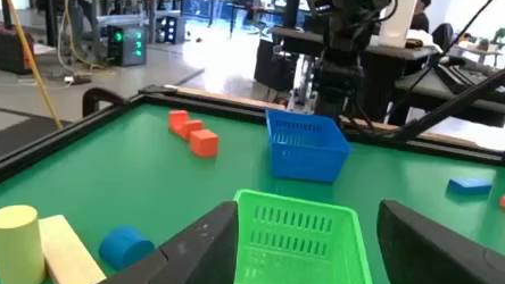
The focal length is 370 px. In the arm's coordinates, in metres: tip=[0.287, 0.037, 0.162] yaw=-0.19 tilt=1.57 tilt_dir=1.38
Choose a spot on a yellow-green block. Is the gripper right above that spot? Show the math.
Yellow-green block: at (14, 219)
Going straight down, the gripper lands: below the image
Offset right in the image ≈ -0.181 m
Offset up in the image ≈ 0.132 m
Image right, in the arm's axes = (cos(yaw), sin(yaw)) = (cos(-0.19), sin(-0.19)) = (0.982, -0.189)
Image up, in the arm's axes = (-sin(yaw), cos(yaw)) = (0.189, 0.982)
Move = offset right · image right + offset up · image up = -0.181 · (0.982, -0.189) + 0.132 · (0.189, 0.982) = (-0.153, 0.164) m
Target = tip + move = (0.287, 0.037) + (-0.153, 0.164) = (0.134, 0.201) m
Length of the move = √((-0.153)² + 0.164²) = 0.224 m
Lined up (within 0.02 m)? 0.224 ≥ 0.02, so no
